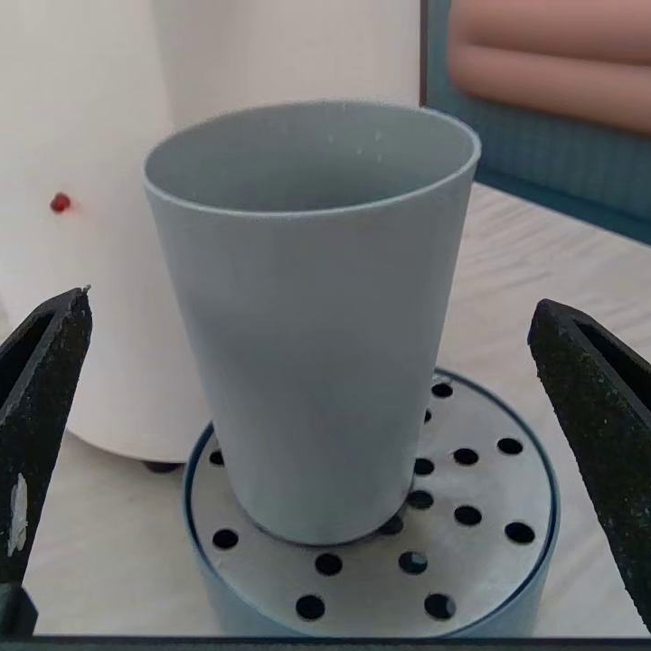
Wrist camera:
Edge to edge, the grey-blue cup spans 0.067 metres.
The maximum extent of the grey-blue cup is roughly 0.121 metres.
The distance from the grey-blue cup at (311, 193) to the round perforated drip tray at (443, 575) is 0.116 metres.
